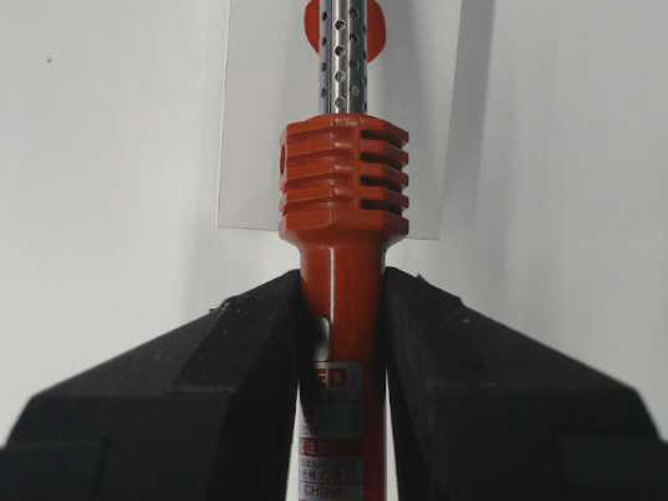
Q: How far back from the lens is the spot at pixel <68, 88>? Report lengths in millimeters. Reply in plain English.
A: The camera is separated from the spot at pixel <68, 88> by 202 mm.
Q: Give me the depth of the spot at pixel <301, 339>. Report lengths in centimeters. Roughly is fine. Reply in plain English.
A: Looking through the camera, the spot at pixel <301, 339> is about 15 cm away.
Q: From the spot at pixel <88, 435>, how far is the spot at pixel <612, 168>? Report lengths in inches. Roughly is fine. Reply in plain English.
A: The direct distance between the spot at pixel <88, 435> and the spot at pixel <612, 168> works out to 7 in.
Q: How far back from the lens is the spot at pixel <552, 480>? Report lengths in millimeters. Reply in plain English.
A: The spot at pixel <552, 480> sits 71 mm from the camera.
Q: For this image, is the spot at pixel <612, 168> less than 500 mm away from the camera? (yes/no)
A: Yes.
